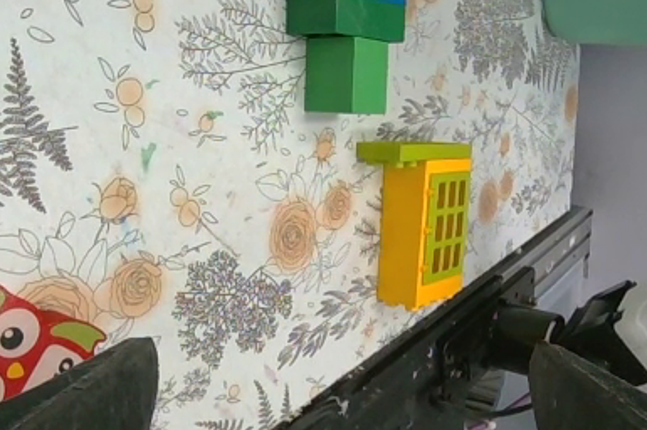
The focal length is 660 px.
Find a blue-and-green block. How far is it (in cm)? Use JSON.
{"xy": [347, 66], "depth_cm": 33.6}
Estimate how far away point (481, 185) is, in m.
0.56
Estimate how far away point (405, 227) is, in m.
0.43
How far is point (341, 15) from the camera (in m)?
0.32
